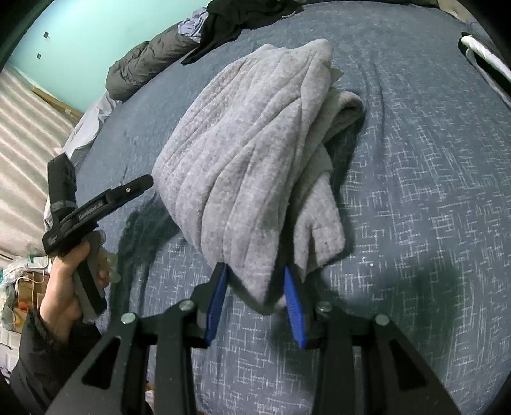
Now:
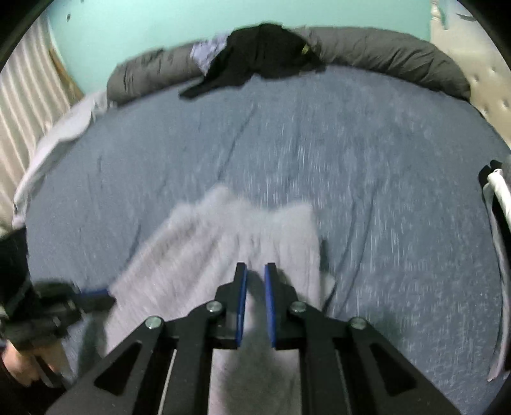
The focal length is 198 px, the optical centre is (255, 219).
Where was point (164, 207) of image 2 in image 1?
hidden
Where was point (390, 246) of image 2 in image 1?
[398, 81]
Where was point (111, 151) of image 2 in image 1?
[134, 123]
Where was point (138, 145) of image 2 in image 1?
[161, 103]
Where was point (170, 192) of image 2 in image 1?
hidden
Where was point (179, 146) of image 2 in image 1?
[201, 84]
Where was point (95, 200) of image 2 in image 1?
[132, 155]
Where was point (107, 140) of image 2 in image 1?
[126, 122]
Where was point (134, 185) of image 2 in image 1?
[170, 122]
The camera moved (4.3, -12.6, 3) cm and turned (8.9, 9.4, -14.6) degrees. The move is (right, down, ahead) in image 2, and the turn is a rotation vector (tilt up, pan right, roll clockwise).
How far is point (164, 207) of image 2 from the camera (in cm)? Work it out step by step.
Match in image 1: hidden, so can't triangulate
Depth: about 26.0 cm
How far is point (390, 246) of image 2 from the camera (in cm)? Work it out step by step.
Match in image 1: (398, 81)
Lens distortion: too large to triangulate
Depth: about 16.9 cm
